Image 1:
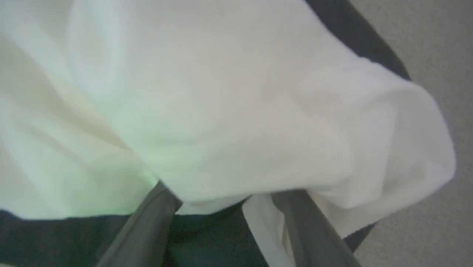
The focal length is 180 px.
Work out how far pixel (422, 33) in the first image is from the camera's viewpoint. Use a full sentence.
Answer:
The distance from the camera to pixel (422, 33) in the first image is 16.8 centimeters.
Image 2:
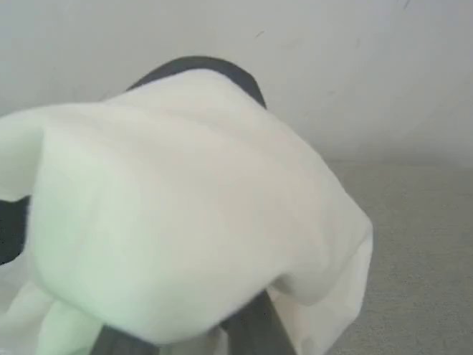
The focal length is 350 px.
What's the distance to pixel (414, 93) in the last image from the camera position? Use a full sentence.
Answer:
By my estimate, pixel (414, 93) in the last image is 56.4 centimeters from the camera.
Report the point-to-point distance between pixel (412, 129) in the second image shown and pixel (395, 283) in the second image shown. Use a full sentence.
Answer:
The distance of pixel (412, 129) in the second image shown from pixel (395, 283) in the second image shown is about 30.6 centimeters.
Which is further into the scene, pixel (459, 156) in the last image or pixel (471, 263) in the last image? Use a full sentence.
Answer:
Of pixel (459, 156) in the last image and pixel (471, 263) in the last image, the one with the larger depth is pixel (459, 156) in the last image.
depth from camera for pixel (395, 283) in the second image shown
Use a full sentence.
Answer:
From where the picture was taken, pixel (395, 283) in the second image shown is about 44.6 centimeters away.
